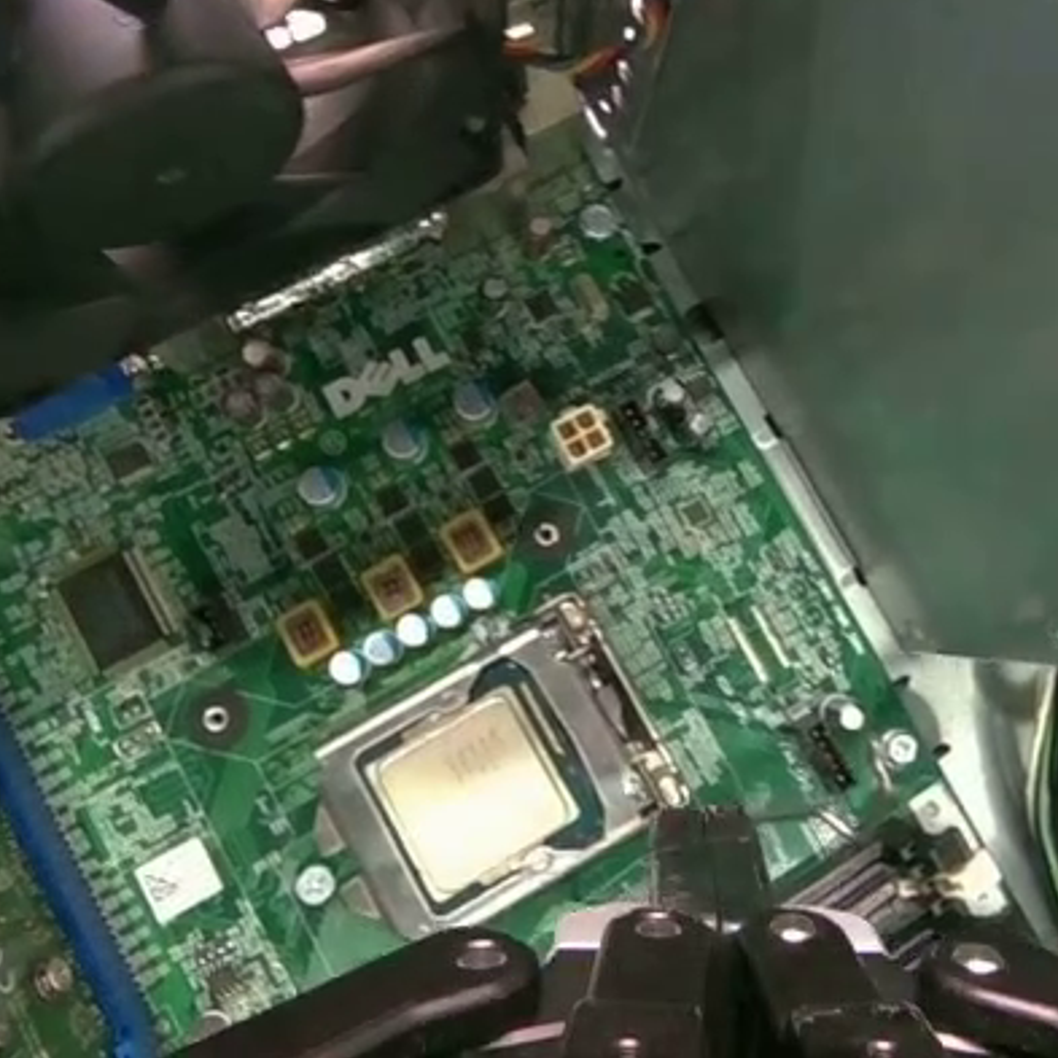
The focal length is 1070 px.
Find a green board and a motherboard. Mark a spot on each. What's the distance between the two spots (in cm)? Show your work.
Green board: at (679, 539), depth ≈ 23.1 cm
Motherboard: at (332, 631), depth ≈ 21.1 cm
Offset in the image plane ≈ 7.2 cm
Depth offset = 23.1 − 21.1 = 2.0 cm
Straight-line distance = √(offset in the image plane² + depth offset²) = √(7.2² + 2.0²) = 7.5 cm
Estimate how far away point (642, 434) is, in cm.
22.9
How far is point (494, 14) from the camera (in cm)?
14.1
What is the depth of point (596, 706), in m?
0.218
